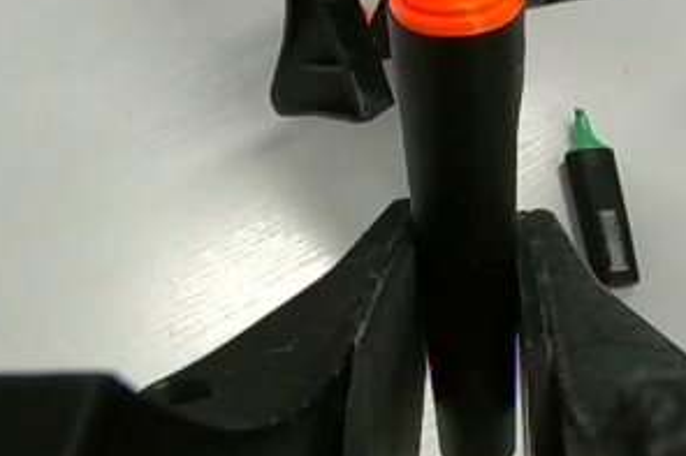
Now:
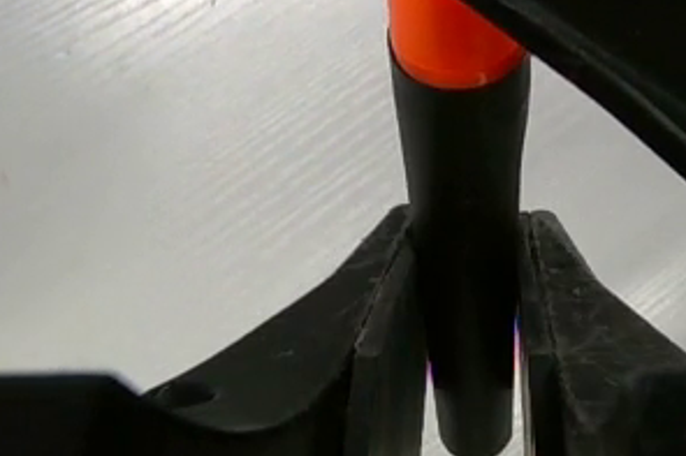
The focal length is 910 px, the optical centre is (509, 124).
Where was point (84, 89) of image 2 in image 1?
hidden
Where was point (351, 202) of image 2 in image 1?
hidden
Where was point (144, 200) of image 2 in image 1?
hidden
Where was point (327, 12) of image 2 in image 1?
hidden
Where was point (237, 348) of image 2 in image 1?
on the gripper
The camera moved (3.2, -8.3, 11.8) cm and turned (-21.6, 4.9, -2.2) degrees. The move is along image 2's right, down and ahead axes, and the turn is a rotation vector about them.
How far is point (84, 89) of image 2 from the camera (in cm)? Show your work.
Match in image 1: hidden, so can't triangulate
Depth by eye: about 30.1 cm
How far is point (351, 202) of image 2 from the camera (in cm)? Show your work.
Match in image 1: hidden, so can't triangulate
Depth by eye: about 32.5 cm
